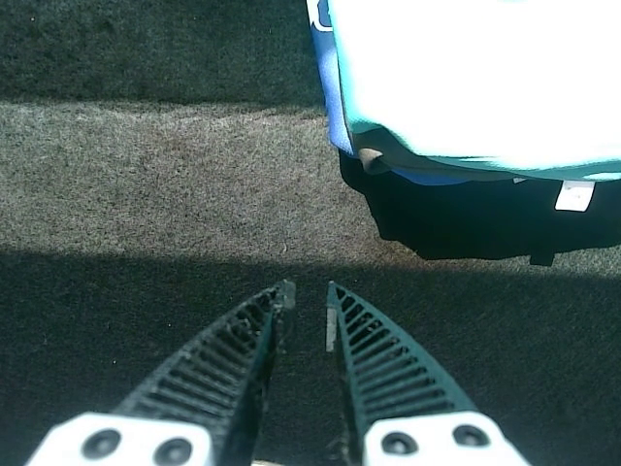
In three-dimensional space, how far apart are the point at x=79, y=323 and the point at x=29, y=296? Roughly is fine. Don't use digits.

Three centimetres.

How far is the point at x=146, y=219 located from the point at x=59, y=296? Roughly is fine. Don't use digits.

Seven centimetres.

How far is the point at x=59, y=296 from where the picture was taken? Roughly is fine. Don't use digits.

Twenty-six centimetres.

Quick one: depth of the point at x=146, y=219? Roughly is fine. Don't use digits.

Twenty-six centimetres.

